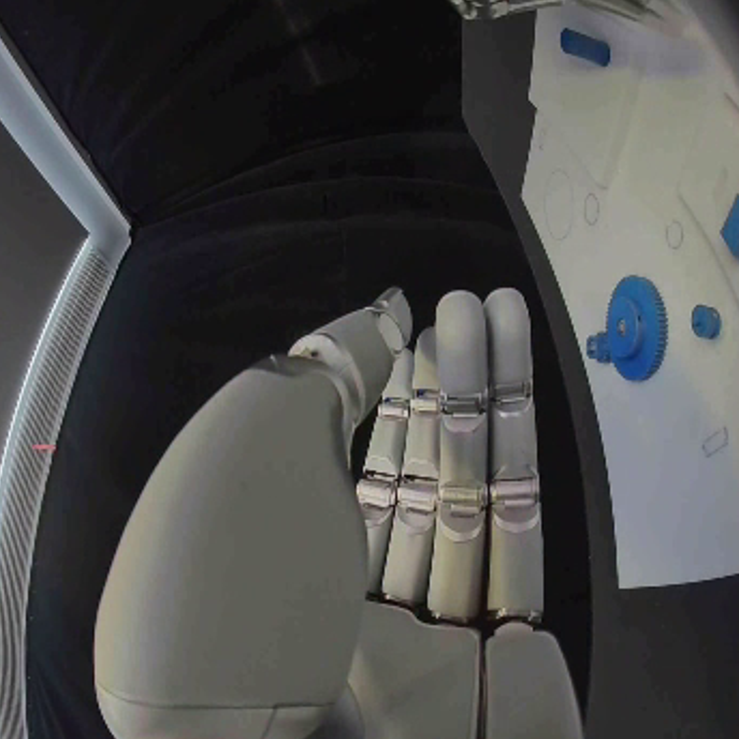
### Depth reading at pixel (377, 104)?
Around 35.0 inches.

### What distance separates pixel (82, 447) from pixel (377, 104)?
Around 56.4 inches.

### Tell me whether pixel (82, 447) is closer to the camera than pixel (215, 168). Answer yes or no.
Yes.

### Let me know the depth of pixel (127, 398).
Its depth is about 28.5 inches.

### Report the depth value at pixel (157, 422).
Looks like 25.6 inches.

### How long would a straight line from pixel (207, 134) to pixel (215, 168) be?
I get 5.5 inches.

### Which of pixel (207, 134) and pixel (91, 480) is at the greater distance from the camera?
pixel (207, 134)

